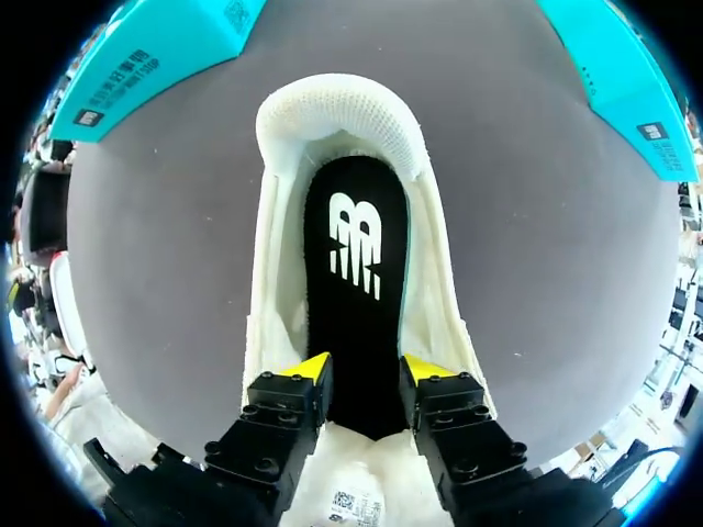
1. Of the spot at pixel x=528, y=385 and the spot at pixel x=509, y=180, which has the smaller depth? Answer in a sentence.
The spot at pixel x=509, y=180 is closer to the camera.
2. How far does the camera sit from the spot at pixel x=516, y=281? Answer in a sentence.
It's about 171 mm away.
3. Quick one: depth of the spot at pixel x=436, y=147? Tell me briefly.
151 mm from the camera.
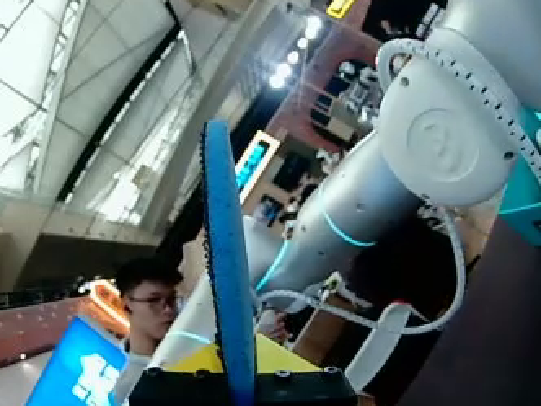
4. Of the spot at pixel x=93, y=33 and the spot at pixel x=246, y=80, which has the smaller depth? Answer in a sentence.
The spot at pixel x=93, y=33 is closer to the camera.
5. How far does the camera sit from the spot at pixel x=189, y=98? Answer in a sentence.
It's about 6587 mm away.
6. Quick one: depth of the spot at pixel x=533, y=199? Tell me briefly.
613 mm from the camera.
